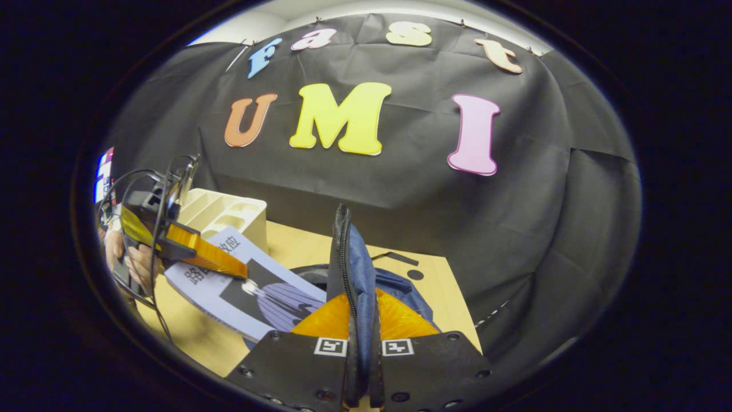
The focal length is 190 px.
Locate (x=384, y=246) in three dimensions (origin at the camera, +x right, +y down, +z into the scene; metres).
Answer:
(0.065, 0.152, 0.666)

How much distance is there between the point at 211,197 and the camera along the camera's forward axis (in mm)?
359

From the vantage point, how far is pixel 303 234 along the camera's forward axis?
67.3 centimetres

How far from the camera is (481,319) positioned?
0.57 meters

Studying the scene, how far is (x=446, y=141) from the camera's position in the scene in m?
0.47

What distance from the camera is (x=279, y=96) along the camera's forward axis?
55.8 centimetres

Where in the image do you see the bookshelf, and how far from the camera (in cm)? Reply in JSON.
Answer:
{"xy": [223, 214], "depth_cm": 35.2}

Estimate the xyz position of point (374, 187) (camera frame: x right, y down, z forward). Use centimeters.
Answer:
(2.5, -8.2, 58.1)

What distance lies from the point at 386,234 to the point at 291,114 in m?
0.64

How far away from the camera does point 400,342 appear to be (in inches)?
2.38

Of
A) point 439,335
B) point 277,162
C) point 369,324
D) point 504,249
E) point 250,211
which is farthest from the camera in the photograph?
point 277,162

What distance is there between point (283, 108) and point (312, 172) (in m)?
0.35

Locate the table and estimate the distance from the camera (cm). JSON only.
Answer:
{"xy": [434, 292], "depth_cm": 45.4}

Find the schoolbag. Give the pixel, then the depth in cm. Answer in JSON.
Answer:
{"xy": [357, 274], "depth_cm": 13.5}

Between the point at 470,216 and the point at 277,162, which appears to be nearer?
the point at 470,216

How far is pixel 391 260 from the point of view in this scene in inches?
23.69

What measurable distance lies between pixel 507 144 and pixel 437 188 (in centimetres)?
30.5

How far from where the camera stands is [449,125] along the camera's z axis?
0.46 metres

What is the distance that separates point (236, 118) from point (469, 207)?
1117 millimetres

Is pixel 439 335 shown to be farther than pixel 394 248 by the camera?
No

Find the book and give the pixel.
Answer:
(257, 286)
